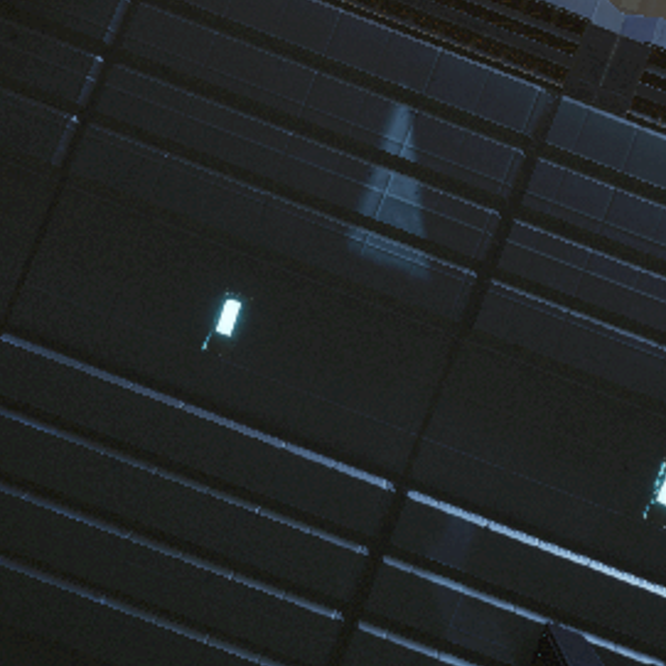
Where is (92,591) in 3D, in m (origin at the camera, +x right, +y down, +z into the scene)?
(-3.18, 3.55, 11.25)

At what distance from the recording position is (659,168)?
35.0ft

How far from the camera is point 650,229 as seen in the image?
10589 millimetres

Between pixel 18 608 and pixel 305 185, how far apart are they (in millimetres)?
6941

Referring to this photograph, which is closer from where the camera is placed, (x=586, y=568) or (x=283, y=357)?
(x=586, y=568)

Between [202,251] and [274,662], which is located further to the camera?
[202,251]

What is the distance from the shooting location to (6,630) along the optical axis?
37.7 ft

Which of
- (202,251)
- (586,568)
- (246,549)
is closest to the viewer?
(586,568)

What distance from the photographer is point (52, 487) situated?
11.4 m

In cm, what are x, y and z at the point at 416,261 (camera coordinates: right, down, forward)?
(123, -98, 1100)

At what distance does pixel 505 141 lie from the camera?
442 inches

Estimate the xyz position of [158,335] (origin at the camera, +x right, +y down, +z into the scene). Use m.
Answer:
(-2.34, 0.07, 11.62)

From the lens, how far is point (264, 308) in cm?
1145

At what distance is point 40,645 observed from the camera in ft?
37.4

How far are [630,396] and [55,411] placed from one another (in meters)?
7.96

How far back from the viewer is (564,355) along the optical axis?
10587 millimetres

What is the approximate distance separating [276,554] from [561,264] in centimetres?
562

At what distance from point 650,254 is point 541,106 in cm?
260

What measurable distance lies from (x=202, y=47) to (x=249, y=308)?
3713 millimetres

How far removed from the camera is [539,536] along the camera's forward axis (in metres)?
10.8

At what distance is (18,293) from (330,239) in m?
4.53

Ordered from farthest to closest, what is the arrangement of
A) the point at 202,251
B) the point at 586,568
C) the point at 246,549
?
the point at 202,251
the point at 246,549
the point at 586,568
